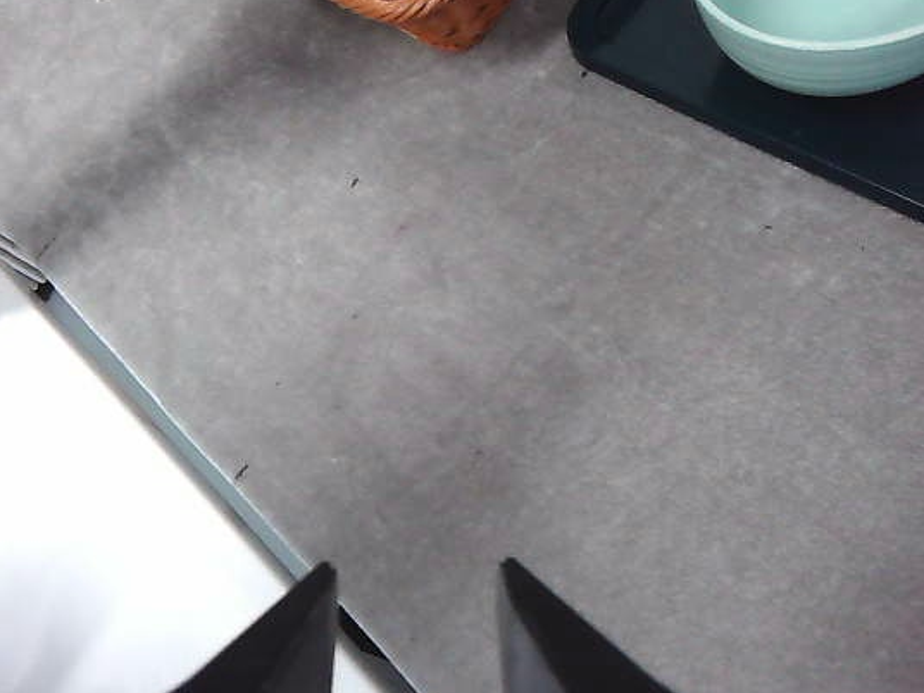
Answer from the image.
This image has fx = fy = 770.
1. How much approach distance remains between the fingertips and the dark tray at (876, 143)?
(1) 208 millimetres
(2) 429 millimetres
(1)
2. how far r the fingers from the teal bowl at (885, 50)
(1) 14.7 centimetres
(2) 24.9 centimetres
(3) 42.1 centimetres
(2)
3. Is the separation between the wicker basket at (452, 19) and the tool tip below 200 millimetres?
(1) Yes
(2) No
(2)
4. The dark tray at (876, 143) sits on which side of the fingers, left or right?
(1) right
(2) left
(1)
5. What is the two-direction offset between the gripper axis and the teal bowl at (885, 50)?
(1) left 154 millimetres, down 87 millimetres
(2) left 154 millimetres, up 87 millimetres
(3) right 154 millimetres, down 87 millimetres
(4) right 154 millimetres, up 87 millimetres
(4)
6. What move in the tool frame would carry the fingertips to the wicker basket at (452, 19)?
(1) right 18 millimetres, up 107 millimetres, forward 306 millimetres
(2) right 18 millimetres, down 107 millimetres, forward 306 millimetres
(1)
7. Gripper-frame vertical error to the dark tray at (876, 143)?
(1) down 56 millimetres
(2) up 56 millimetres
(2)
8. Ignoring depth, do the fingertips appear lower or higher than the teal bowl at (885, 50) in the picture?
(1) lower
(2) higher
(1)
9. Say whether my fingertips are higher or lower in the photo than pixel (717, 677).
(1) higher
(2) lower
(1)
